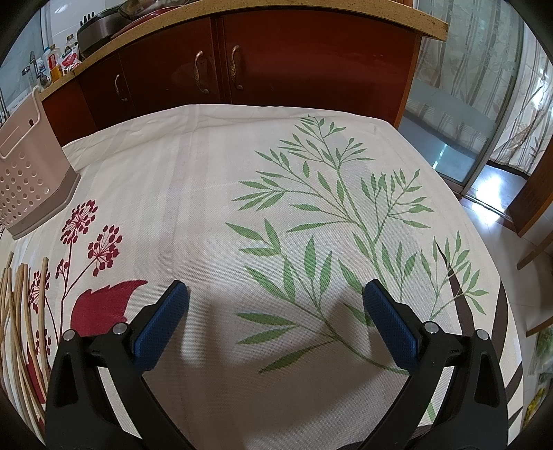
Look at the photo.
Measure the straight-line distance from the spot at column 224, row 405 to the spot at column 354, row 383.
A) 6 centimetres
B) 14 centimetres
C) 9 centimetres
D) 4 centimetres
A

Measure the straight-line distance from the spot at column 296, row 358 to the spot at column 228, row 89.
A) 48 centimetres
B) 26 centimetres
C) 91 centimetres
A

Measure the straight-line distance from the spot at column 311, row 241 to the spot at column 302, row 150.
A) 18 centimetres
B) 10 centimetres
B

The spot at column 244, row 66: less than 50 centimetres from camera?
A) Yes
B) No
A

